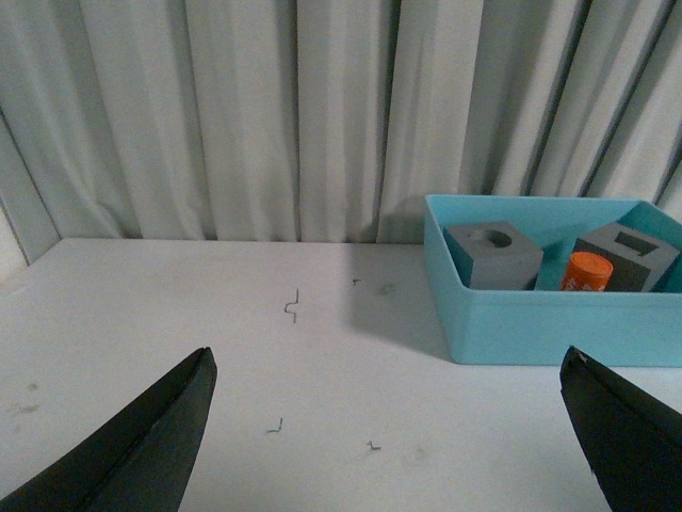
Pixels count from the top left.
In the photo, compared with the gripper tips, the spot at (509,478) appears lower.
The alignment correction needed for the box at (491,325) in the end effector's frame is 0.142 m right and 0.196 m down.
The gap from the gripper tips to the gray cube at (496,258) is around 0.420 m.
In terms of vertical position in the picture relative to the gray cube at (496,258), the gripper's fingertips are further down.
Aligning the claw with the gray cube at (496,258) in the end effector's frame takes 0.169 m right and 0.170 m down.
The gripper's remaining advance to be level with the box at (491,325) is 0.256 m.
